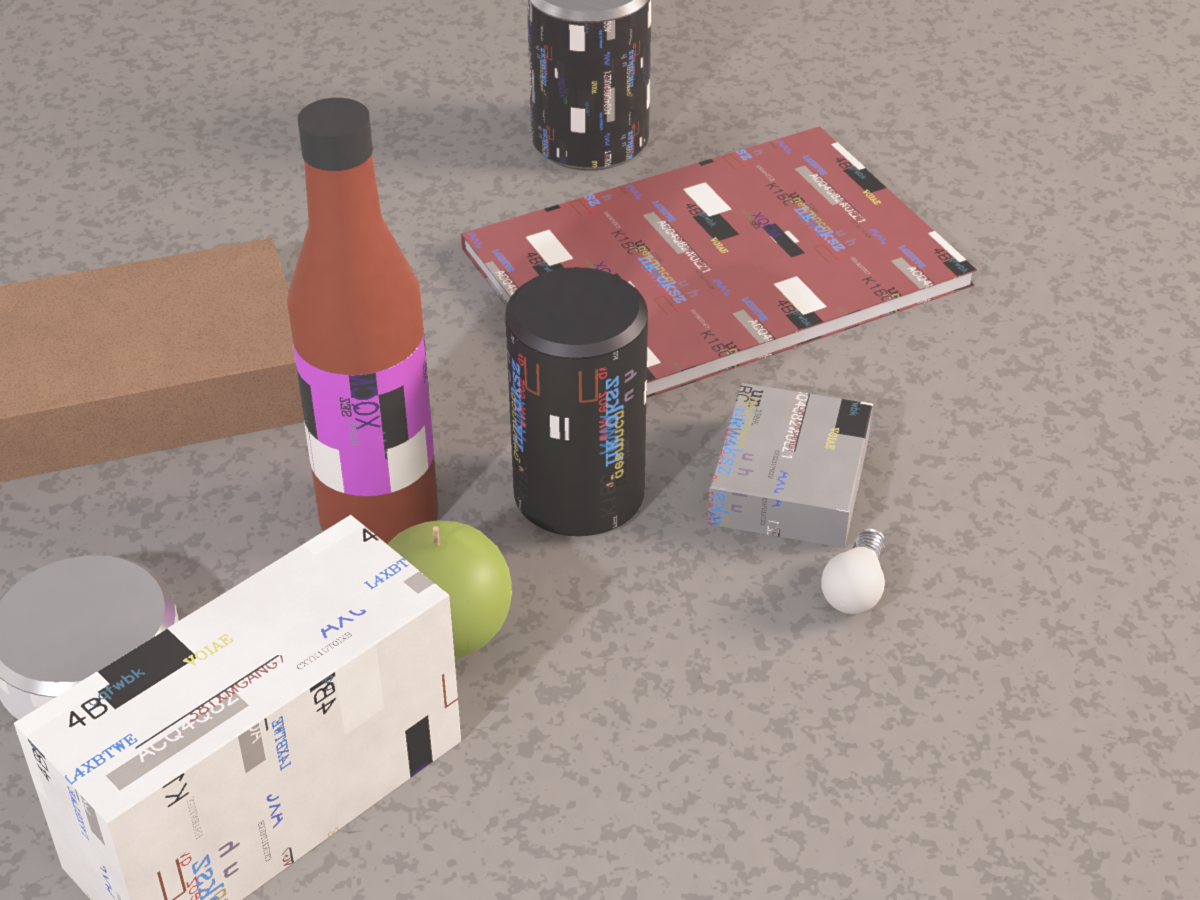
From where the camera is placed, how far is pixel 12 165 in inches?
46.06

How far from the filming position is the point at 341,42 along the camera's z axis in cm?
127.8

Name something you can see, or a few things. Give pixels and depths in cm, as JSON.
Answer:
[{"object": "bulb", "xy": [856, 575], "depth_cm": 87.2}]

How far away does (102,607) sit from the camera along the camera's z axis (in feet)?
2.78

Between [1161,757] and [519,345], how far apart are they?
0.34 m

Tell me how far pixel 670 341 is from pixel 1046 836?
0.35m

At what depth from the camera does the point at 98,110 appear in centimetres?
121.6

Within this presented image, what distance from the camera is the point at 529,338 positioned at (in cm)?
85.3

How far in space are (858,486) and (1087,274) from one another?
23.1 cm

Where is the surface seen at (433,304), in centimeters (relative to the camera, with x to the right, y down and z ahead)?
(-9.4, -8.2, 106.6)

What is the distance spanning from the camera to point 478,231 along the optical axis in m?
1.10

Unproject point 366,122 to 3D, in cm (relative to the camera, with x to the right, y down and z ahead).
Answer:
(-9.7, -13.6, 78.3)

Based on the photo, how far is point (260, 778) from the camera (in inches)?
29.18

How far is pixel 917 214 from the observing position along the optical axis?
112.9 centimetres

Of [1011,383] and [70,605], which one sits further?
[1011,383]

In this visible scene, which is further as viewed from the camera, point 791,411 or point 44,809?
point 791,411

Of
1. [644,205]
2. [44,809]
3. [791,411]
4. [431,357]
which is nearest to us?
[44,809]

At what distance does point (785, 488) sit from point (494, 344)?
0.21 m
